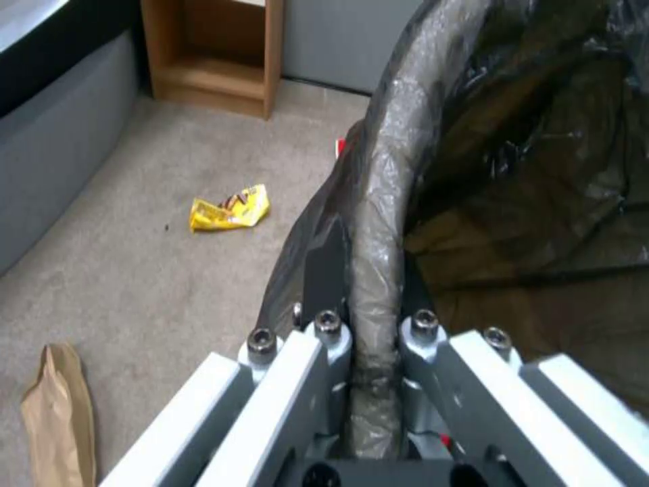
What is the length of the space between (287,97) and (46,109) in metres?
0.74

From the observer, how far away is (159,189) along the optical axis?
81.7 cm

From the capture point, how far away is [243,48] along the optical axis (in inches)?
49.32

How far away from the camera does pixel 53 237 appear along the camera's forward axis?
0.68m

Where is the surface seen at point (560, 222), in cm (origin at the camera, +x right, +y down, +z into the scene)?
(15.2, -1.1, 20.8)

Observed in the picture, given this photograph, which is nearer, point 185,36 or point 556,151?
point 556,151

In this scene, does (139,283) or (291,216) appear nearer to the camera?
(139,283)

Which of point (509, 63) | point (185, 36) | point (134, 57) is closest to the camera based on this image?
point (509, 63)

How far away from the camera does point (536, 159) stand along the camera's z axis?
19.8 centimetres

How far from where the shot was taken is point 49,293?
60.0 centimetres

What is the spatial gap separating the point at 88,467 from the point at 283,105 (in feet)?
3.21

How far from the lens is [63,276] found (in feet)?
2.05

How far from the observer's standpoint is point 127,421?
1.608ft

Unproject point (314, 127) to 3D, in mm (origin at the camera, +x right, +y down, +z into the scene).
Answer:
(-28, -301, 1117)

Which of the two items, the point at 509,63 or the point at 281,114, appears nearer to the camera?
the point at 509,63

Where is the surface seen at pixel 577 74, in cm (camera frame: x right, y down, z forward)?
(12.7, -6.4, 16.1)

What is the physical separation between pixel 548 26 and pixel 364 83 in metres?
1.25

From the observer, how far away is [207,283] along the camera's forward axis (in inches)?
26.24

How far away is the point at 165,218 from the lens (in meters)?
0.76

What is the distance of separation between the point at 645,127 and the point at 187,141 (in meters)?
1.00

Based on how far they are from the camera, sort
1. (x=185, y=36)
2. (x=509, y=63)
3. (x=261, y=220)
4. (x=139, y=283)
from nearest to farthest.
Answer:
(x=509, y=63) < (x=139, y=283) < (x=261, y=220) < (x=185, y=36)

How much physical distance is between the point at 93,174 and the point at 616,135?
0.97 meters

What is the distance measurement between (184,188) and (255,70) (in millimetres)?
504
